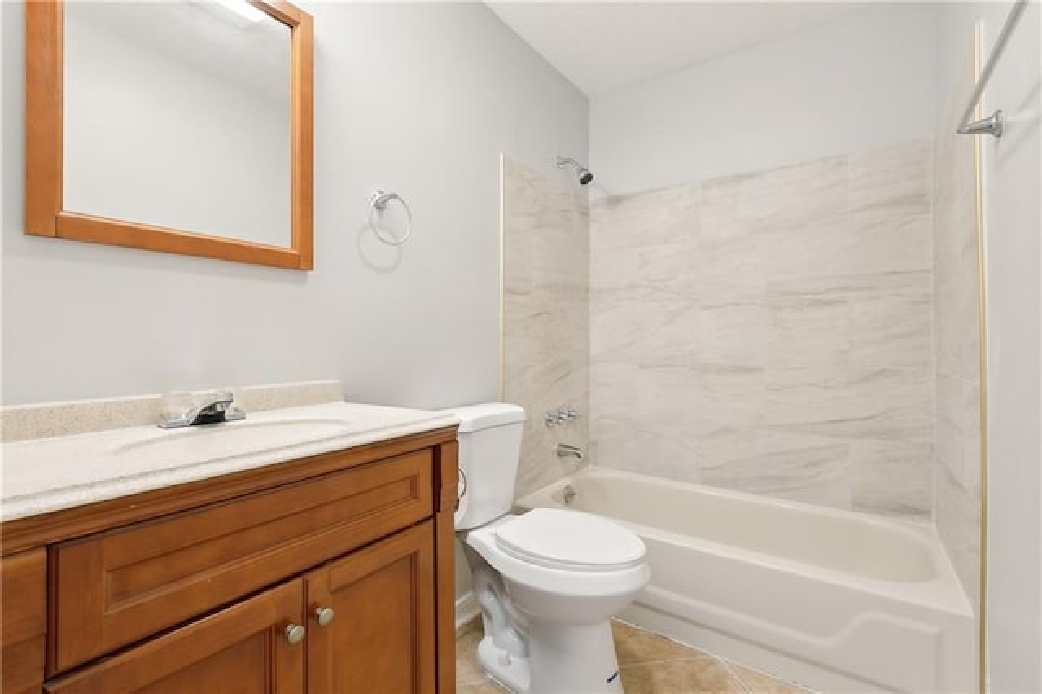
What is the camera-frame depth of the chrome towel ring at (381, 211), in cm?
152.9
